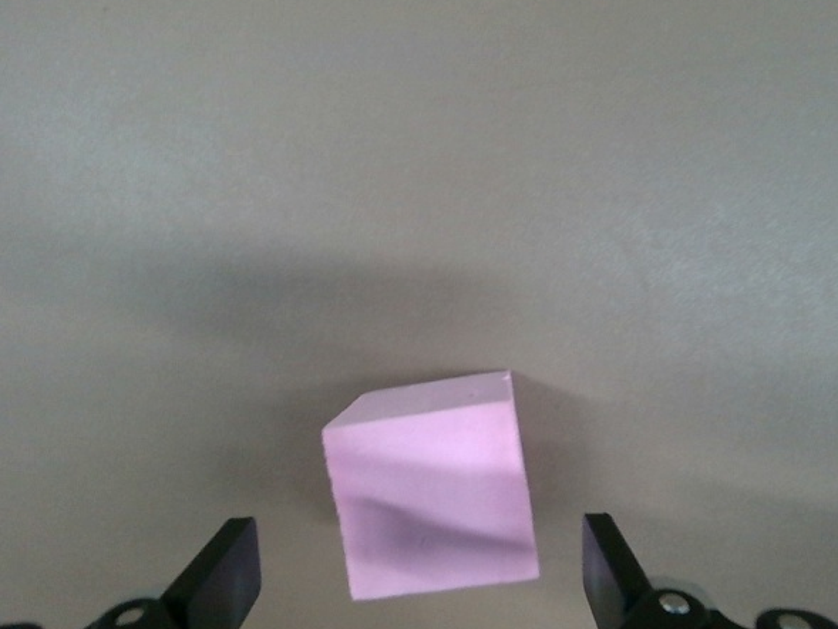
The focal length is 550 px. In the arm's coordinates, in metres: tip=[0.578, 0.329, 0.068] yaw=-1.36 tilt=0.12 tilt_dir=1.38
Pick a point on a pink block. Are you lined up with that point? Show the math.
Pink block: pixel (421, 456)
Going straight down, the gripper lands at: (428, 506)
Offset right in the picture ≈ -0.003 m
Offset up in the picture ≈ 0.017 m
Picture right, in the arm's axes = (cos(yaw), sin(yaw)) = (cos(-1.36), sin(-1.36)) = (0.209, -0.978)
Picture up, in the arm's axes = (-sin(yaw), cos(yaw)) = (0.978, 0.209)
Move = offset right × picture right + offset up × picture up = -0.003 × (0.209, -0.978) + 0.017 × (0.978, 0.209) = (0.016, 0.006) m
New position = tip + move = (0.578, 0.329) + (0.016, 0.006) = (0.594, 0.335) m
Distance to move = √(0.016² + 0.006²) = 0.017 m
Lined up (within 0.02 m)? 0.017 < 0.02, so yes
